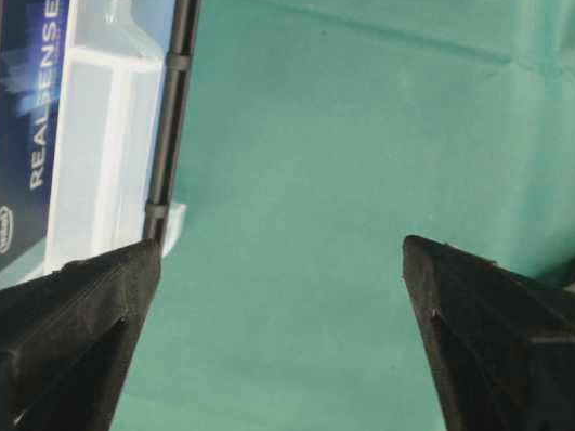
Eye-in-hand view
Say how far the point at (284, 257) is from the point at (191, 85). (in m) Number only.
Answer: 0.106
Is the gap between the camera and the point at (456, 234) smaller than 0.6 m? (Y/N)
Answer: Y
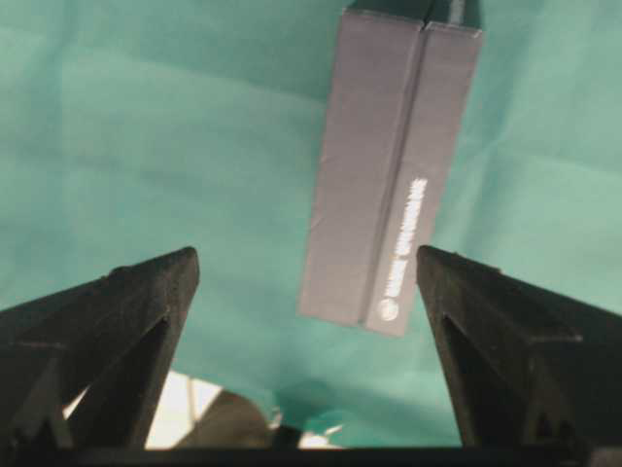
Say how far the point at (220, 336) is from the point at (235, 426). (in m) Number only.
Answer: 0.083
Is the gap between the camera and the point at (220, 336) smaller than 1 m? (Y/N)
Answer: Y
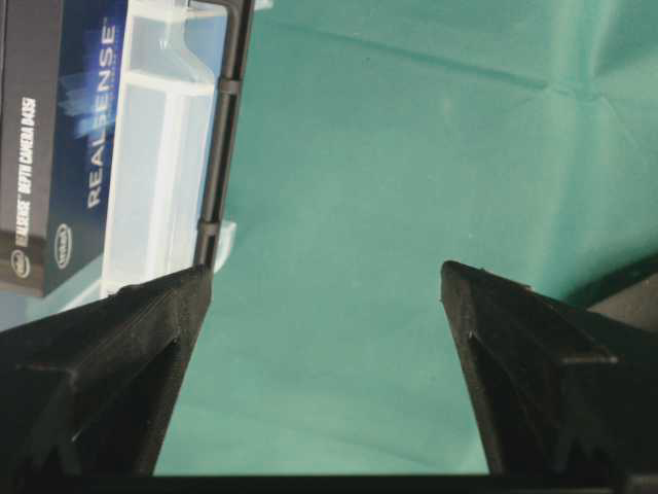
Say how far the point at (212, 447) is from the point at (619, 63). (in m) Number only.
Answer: 0.332
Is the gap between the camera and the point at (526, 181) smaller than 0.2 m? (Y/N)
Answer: N
